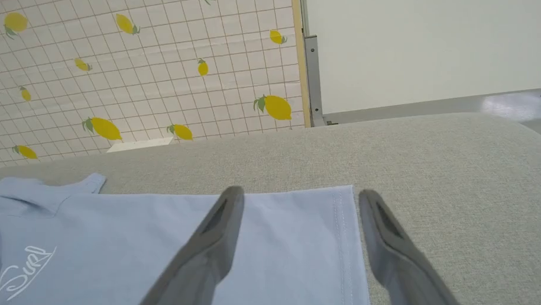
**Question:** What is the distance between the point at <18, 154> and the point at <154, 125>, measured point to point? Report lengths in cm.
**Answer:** Approx. 57.0 cm

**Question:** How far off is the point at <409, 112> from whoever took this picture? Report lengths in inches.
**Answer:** Approx. 45.5 in

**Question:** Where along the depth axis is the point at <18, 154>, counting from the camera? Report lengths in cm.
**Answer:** Approx. 113.8 cm

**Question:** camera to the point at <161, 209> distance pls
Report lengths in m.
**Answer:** Approx. 0.321 m

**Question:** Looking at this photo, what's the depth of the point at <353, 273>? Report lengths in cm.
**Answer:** Approx. 22.2 cm

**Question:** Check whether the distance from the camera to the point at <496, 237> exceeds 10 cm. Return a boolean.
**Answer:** True

